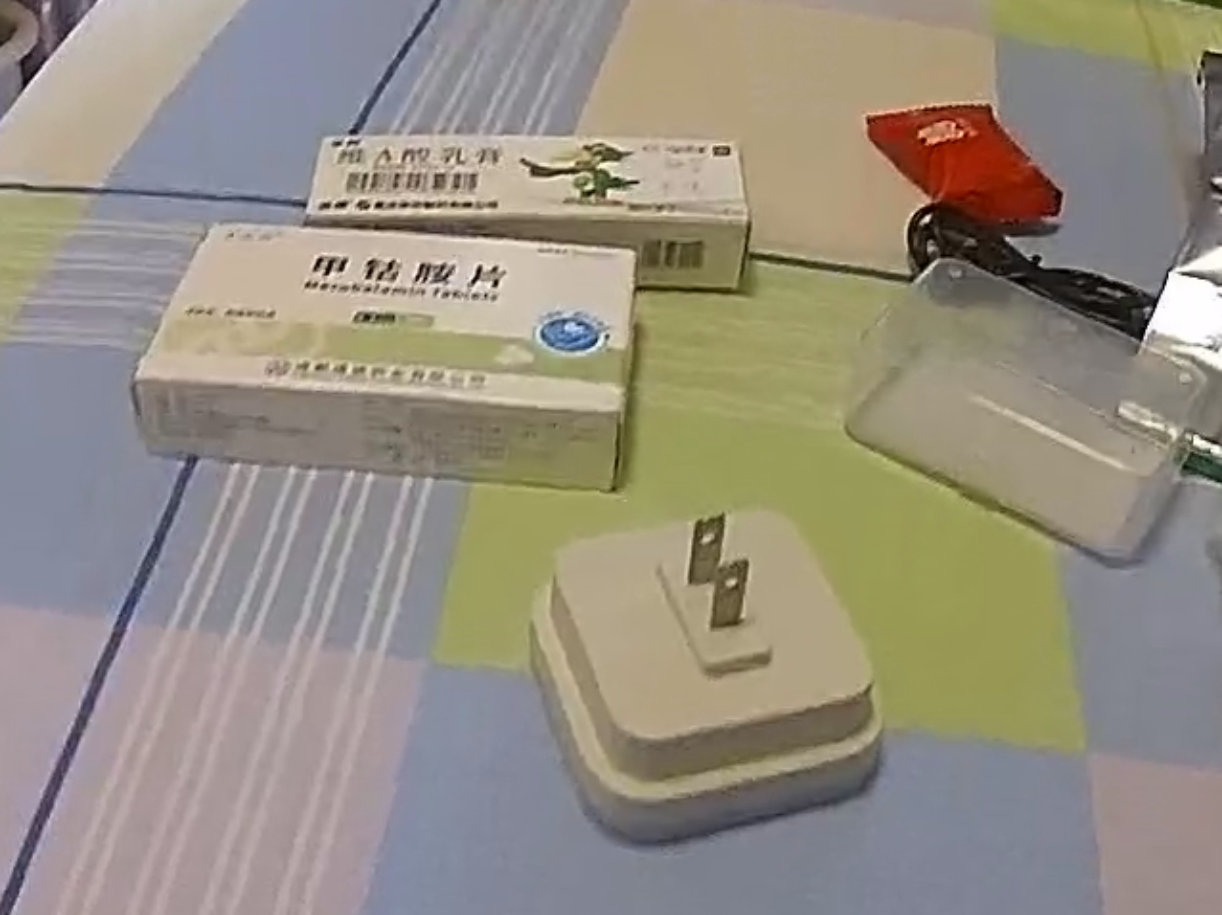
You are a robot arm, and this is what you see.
Sweeping your eyes across this photo in one direction, from which side, right or left, should you start so that the white plug adapter is seen before the red packet at <960, 154>?
Left.
Suppose the left side of the image were blacked out. Would the red packet at <960, 154> be hidden?
No.
If the photo were rotated 90 degrees clockwise, which would be further left: the white plug adapter or the red packet at <960, 154>?
The white plug adapter.
If the picture were flipped upside down, would the red packet at <960, 154> be above the white plug adapter?
No.
When rendering a z-buffer whose values increase with distance from the camera, which has the larger value, the red packet at <960, 154> or the white plug adapter?
The red packet.
